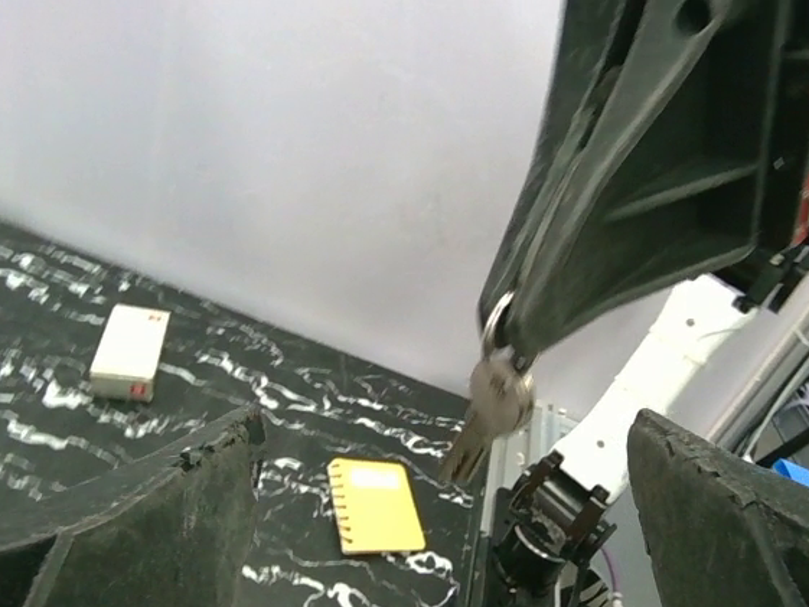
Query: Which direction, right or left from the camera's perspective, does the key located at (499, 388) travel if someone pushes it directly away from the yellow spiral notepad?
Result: Right
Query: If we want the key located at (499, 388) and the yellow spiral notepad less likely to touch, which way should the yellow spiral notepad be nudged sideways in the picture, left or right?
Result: Left
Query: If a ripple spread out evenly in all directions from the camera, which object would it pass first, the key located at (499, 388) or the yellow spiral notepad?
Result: The key
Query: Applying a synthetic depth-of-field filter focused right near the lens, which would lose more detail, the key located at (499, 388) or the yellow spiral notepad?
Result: The yellow spiral notepad
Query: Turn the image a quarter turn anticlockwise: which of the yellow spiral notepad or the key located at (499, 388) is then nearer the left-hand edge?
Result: The key
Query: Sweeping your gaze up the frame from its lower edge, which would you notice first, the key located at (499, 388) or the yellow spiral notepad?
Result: The yellow spiral notepad
